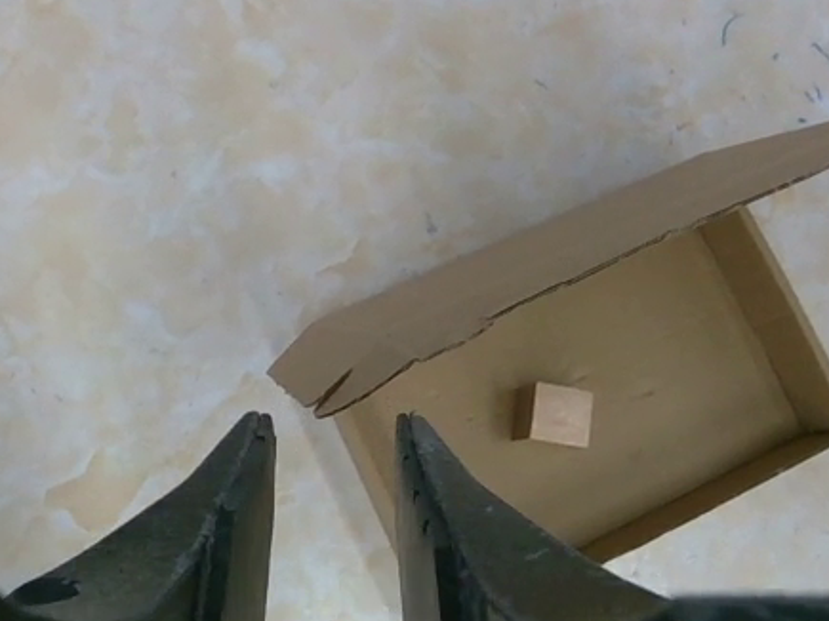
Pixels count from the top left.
hmm, the box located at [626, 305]... left of my hand or right?
Should be right.

What is the distance that the fingertips are from the small wooden cube, in cm? Roughly is fine.
21 cm away.

Forward gap along the gripper's axis between gripper tips and the box, in cm? Roughly is fine.
Close to 17 cm.

